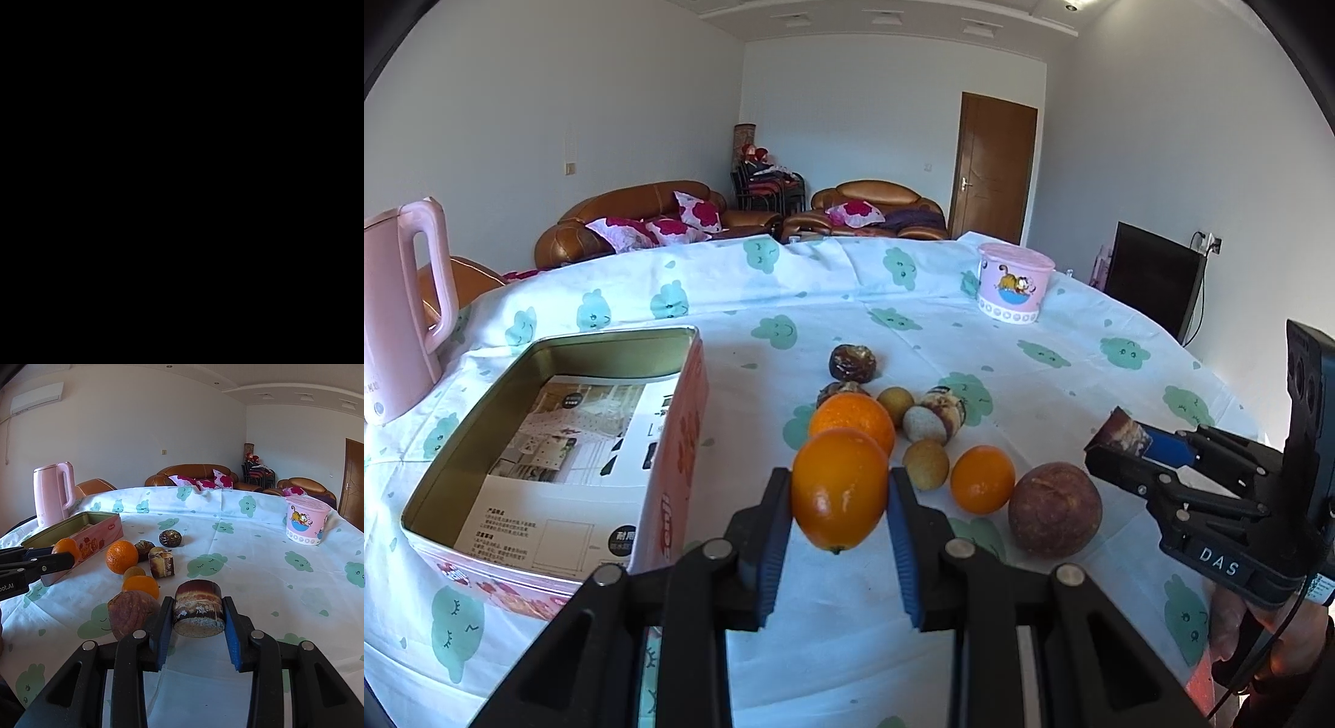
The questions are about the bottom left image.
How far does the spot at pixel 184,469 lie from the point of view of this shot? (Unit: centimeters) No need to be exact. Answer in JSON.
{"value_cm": 273}
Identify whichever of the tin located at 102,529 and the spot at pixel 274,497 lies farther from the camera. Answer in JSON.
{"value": "spot at pixel 274,497"}
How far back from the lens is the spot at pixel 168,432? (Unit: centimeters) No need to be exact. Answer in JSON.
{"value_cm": 250}
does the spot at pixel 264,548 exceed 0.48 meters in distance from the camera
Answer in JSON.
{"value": false}
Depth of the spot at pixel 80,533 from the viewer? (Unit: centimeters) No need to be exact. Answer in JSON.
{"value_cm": 25}
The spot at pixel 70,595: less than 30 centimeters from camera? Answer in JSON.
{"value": true}
